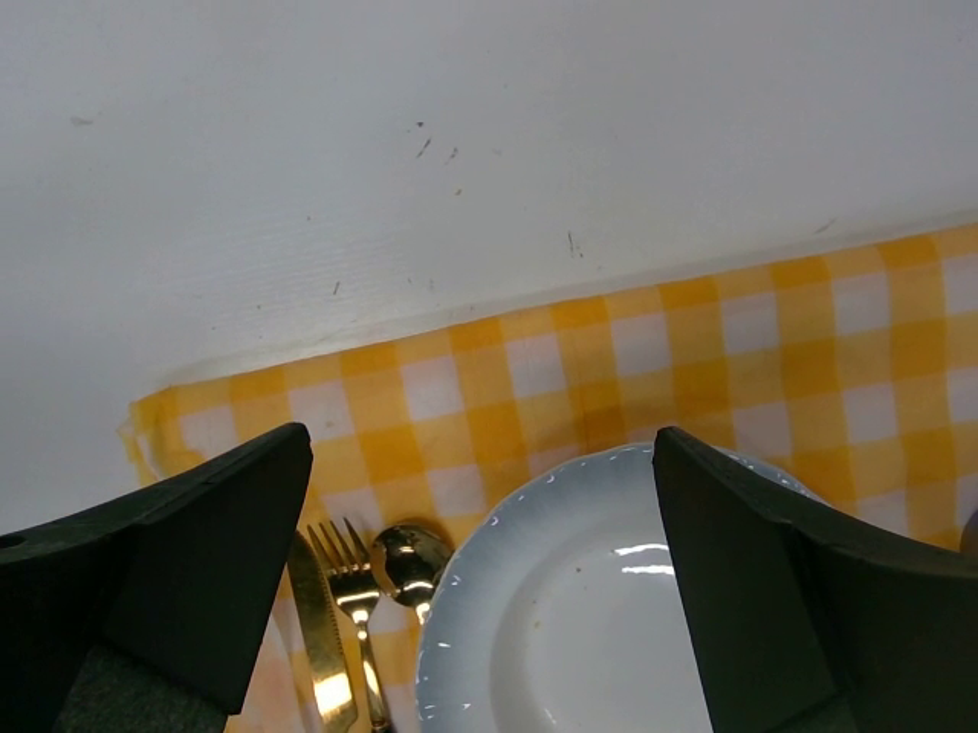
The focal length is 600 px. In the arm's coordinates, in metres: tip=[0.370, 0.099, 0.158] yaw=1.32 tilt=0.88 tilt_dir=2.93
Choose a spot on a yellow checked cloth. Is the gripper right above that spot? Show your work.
Yellow checked cloth: pixel (612, 351)
Going straight down, the gripper lands at: (504, 407)
Offset right in the picture ≈ 0.048 m
Offset up in the picture ≈ 0.026 m
Picture right, in the arm's axes = (cos(yaw), sin(yaw)) = (cos(1.32), sin(1.32)) = (0.248, 0.969)
Picture up, in the arm's axes = (-sin(yaw), cos(yaw)) = (-0.969, 0.248)
Move = offset right × picture right + offset up × picture up = 0.048 × (0.248, 0.969) + 0.026 × (-0.969, 0.248) = (-0.013, 0.053) m
New position = tip + move = (0.370, 0.099) + (-0.013, 0.053) = (0.357, 0.152) m
Length of the move = √((-0.013)² + 0.053²) = 0.055 m
Lined up (within 0.02 m)? 0.055 ≥ 0.02, so no
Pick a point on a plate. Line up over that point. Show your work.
Plate: pixel (612, 613)
Going straight down, the gripper lands at: (504, 407)
Offset right in the picture ≈ 0.050 m
Offset up in the picture ≈ -0.097 m
Picture right, in the arm's axes = (cos(yaw), sin(yaw)) = (cos(1.32), sin(1.32)) = (0.248, 0.969)
Picture up, in the arm's axes = (-sin(yaw), cos(yaw)) = (-0.969, 0.248)
Move = offset right × picture right + offset up × picture up = 0.050 × (0.248, 0.969) + (-0.097) × (-0.969, 0.248) = (0.106, 0.024) m
New position = tip + move = (0.370, 0.099) + (0.106, 0.024) = (0.476, 0.123) m
Length of the move = √(0.106² + 0.024²) = 0.109 m
Lined up before moving (within 0.02 m)? 0.109 ≥ 0.02, so no
